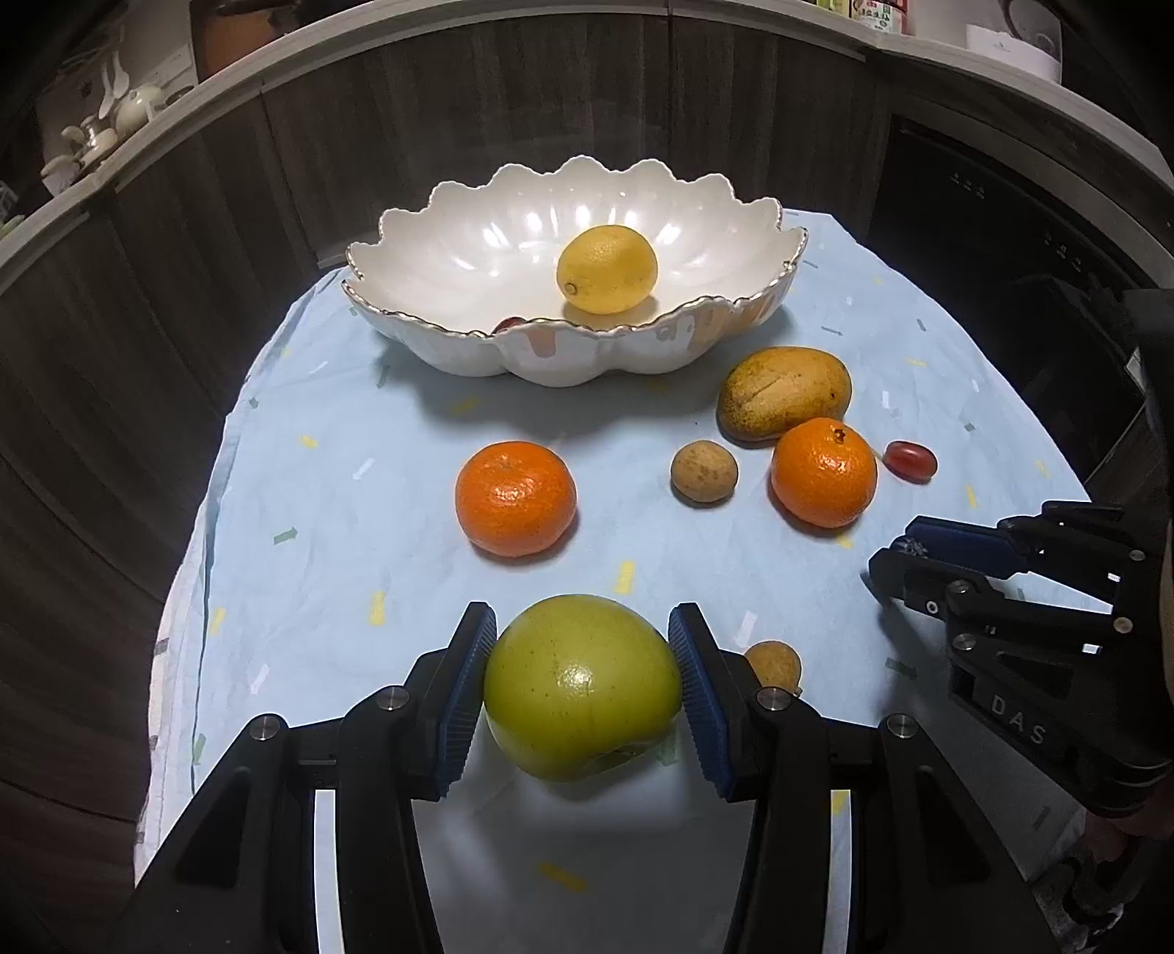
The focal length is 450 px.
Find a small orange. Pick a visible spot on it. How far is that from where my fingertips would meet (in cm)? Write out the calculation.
Where the fingertips would meet: at (582, 617), depth ≈ 13.1 cm
Small orange: at (515, 488), depth ≈ 15.6 cm
Ahead = object depth − fingertip depth = 15.6 − 13.1 = 2.5 cm
Right of the fingertips ≈ -2.3 cm
Down from the fingertips ≈ -3.9 cm
Distance = √(ahead² + right² + down²) = √(2.5² + (-2.3)² + (-3.9)²) = 5.2 cm
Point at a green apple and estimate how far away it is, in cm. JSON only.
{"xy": [580, 680], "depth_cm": 8.7}
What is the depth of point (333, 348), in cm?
26.9
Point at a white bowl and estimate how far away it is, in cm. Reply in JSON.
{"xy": [467, 263], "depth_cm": 30.3}
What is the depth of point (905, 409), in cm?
21.2
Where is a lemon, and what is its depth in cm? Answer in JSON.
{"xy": [605, 273], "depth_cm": 22.3}
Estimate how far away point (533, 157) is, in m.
0.523
